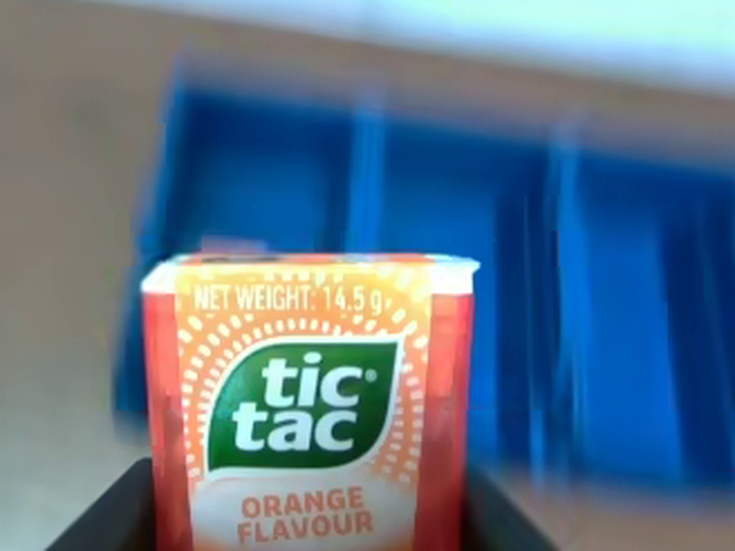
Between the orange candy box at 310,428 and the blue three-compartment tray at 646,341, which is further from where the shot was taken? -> the blue three-compartment tray
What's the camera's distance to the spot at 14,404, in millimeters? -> 349 millimeters
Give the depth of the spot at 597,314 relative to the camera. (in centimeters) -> 42.5 centimeters
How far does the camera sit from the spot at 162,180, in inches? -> 12.6 inches
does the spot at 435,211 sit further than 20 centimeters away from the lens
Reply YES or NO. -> YES
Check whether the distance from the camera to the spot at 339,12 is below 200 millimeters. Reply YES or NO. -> NO
